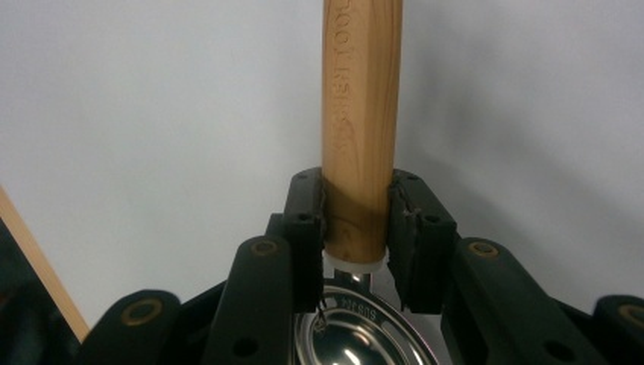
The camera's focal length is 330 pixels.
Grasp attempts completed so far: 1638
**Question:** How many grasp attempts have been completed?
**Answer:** 1638 grasp attempts have been completed so far.

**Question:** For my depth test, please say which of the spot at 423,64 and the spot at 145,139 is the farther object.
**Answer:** The spot at 145,139.

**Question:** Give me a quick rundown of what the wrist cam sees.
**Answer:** Black gripper fingers are closed around a light wooden handle, with a shiny metal ladle-like piece just below it. The background is a plain pale surface, with a tan edge and a dark area at the lower left.

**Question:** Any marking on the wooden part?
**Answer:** Yes, there's lettering pressed into the wood, along with visible grain.

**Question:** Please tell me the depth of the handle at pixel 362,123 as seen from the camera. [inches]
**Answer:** Around 3.5 in.

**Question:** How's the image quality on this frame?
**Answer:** Dim, a bit soft and grainy

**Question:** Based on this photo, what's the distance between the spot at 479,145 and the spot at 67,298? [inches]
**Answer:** Around 8.4 in.

